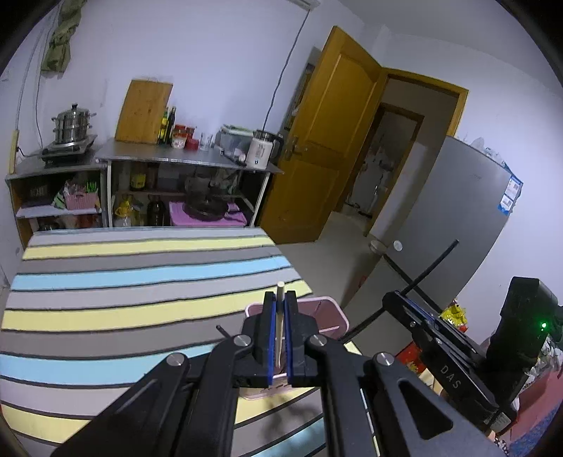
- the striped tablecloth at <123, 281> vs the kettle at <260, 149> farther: the kettle
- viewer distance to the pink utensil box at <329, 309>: 325 mm
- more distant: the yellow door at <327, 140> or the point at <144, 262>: the yellow door at <327, 140>
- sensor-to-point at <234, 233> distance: 652 mm
